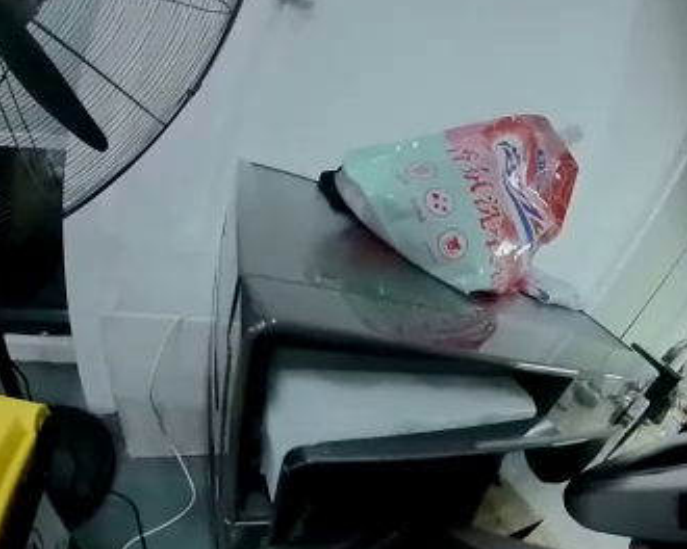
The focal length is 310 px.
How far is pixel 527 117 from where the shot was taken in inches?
11.66

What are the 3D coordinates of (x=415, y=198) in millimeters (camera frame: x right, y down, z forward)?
(51, -57, 233)

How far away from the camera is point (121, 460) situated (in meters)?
0.738

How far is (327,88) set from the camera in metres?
0.758

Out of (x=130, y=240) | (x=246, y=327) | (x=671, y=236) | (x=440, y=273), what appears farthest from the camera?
(x=671, y=236)

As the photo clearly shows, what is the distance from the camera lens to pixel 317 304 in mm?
150

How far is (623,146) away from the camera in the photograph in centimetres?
113.5

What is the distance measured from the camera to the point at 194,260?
2.681 ft

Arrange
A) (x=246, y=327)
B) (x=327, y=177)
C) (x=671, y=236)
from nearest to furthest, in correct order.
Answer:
(x=246, y=327) < (x=327, y=177) < (x=671, y=236)

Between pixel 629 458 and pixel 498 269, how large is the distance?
17.2 centimetres

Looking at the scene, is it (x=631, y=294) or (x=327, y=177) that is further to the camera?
(x=631, y=294)

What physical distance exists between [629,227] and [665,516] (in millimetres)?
2095

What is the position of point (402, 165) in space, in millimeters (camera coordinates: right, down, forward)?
(44, -88, 252)

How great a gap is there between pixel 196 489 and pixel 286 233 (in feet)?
2.939

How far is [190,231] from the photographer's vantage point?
0.786 meters

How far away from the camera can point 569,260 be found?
1.364 metres

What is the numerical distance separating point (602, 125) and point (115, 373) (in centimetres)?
183.3

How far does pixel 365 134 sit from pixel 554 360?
782 millimetres

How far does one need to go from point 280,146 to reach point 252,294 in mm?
723

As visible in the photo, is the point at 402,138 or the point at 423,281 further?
the point at 402,138

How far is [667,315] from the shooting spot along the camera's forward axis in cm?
279.2

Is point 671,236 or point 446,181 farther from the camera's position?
point 671,236

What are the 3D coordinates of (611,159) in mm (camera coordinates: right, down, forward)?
(1143, -607, 1141)
